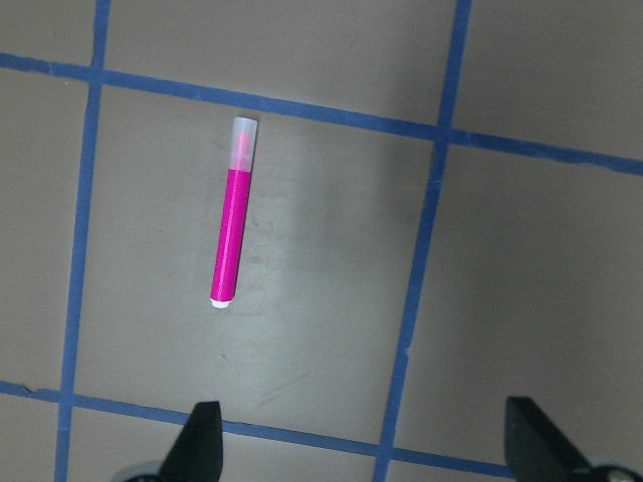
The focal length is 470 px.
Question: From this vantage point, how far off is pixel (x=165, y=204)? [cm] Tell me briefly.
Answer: The depth is 33.1 cm.

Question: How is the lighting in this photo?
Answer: Fairly dim but even

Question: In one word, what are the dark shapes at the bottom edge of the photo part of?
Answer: Gripper

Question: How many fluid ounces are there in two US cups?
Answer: There are 16 US fluid ounces in two US cups.

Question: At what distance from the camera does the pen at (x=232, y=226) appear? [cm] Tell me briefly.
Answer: Close to 32.7 cm.

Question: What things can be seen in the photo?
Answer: A pink pen-like stick with a clear end, a grey surface marked with blue lines, and two dark gripper fingers at the bottom edge.

